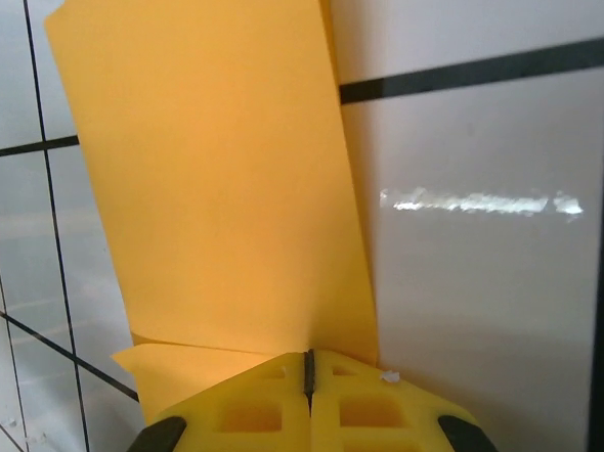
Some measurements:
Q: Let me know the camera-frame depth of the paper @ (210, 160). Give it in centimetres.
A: 9.9 cm
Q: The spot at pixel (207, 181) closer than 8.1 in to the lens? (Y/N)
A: Y
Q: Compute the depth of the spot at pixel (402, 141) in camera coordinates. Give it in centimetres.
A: 7.4 cm
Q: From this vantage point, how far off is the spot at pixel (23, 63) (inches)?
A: 7.0 in
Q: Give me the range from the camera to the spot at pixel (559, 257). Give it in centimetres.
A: 6.1 cm
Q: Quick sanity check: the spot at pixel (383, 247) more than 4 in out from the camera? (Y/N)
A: N
